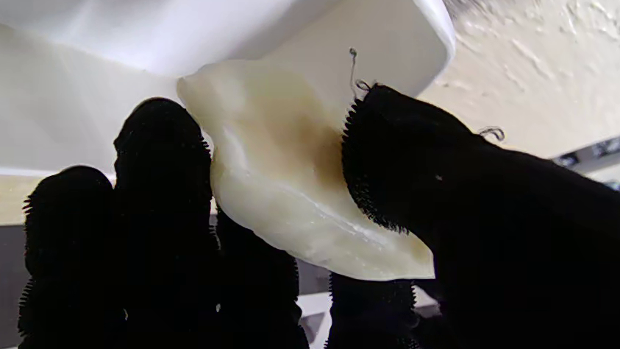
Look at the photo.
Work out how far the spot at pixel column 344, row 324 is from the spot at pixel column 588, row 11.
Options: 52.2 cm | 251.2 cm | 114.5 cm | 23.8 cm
23.8 cm
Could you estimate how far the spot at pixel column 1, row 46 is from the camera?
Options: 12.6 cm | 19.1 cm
12.6 cm
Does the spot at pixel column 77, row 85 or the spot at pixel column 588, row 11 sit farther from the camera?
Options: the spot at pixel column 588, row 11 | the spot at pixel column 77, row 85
the spot at pixel column 588, row 11
